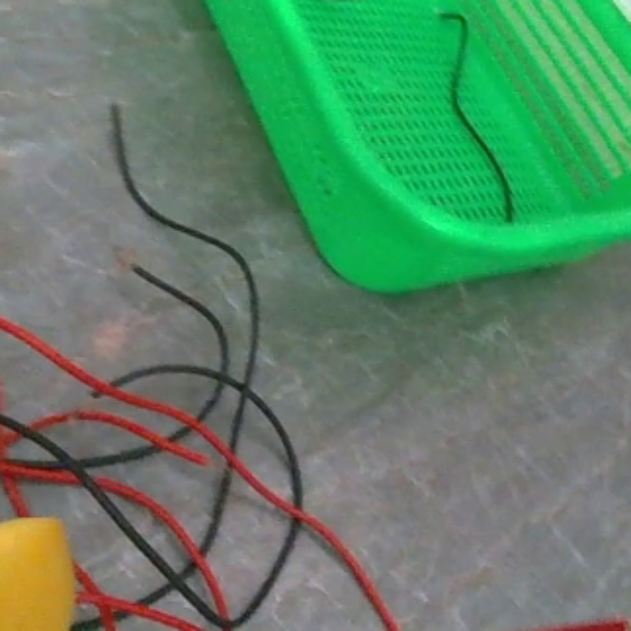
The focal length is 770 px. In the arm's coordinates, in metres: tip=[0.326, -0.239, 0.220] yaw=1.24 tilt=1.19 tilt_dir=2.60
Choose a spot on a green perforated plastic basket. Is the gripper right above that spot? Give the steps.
Green perforated plastic basket: at (559, 233)
Where the gripper would land: below the picture
Error right in the picture ≈ 0.145 m
Error up in the picture ≈ 0.188 m
Picture right, in the arm's axes = (cos(yaw), sin(yaw)) = (cos(1.24), sin(1.24)) = (0.325, 0.946)
Picture up, in the arm's axes = (-sin(yaw), cos(yaw)) = (-0.946, 0.325)
Move = error right * picture right + error up * picture up = 0.145 * (0.325, 0.946) + 0.188 * (-0.946, 0.325) = (-0.131, 0.198) m
Goal = tip + move = (0.326, -0.239) + (-0.131, 0.198) = (0.195, -0.041) m
Distance to move = sqrt((-0.131)^2 + 0.198^2) = 0.237 m
Lined up (within 0.02 m)? 0.237 >= 0.02, so no
